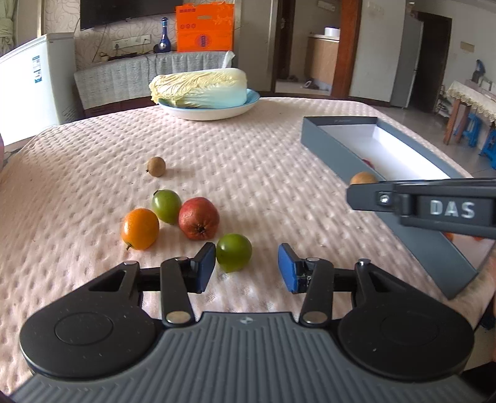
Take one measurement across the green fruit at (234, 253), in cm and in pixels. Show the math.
True span ≈ 2.8 cm
Edge pixels: (234, 233), (234, 272)
Span in pixels = 272 - 233 = 39 px
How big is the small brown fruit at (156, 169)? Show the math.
True span ≈ 2.4 cm
Edge pixels: (156, 156), (156, 177)
Span in pixels = 177 - 156 = 21 px
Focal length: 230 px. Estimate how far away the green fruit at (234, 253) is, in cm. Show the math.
Depth = focal length * true span / span in pixels = 230 * 2.8 / 39 = 16.5 cm
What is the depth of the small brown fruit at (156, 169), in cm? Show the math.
Depth = focal length * true span / span in pixels = 230 * 2.4 / 21 = 26.3 cm
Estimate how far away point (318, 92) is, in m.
2.703
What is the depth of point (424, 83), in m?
2.752
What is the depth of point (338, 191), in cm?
25.3
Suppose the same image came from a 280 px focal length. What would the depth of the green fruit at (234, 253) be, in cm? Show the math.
Depth = focal length * true span / span in pixels = 280 * 2.8 / 39 = 20.1 cm
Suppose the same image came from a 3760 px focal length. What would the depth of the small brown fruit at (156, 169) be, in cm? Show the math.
Depth = focal length * true span / span in pixels = 3760 * 2.4 / 21 = 429.7 cm
